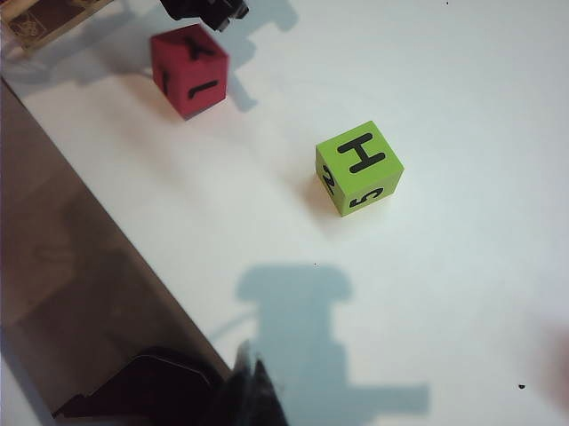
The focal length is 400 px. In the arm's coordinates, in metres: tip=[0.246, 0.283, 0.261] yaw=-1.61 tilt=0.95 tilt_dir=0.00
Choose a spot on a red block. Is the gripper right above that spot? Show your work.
Red block: pixel (188, 72)
Where the gripper would land: (294, 379)
Offset right in the picture ≈ -0.093 m
Offset up in the picture ≈ 0.243 m
Picture right, in the arm's axes = (cos(yaw), sin(yaw)) = (cos(-1.61), sin(-1.61)) = (-0.039, -0.999)
Picture up, in the arm's axes = (-sin(yaw), cos(yaw)) = (0.999, -0.039)
Move = offset right × picture right + offset up × picture up = -0.093 × (-0.039, -0.999) + 0.243 × (0.999, -0.039) = (0.246, 0.083) m
Target = tip + move = (0.246, 0.283) + (0.246, 0.083) = (0.492, 0.366) m
Length of the move = √(0.246² + 0.083²) = 0.260 m
Lined up (within 0.02 m)? 0.260 ≥ 0.02, so no
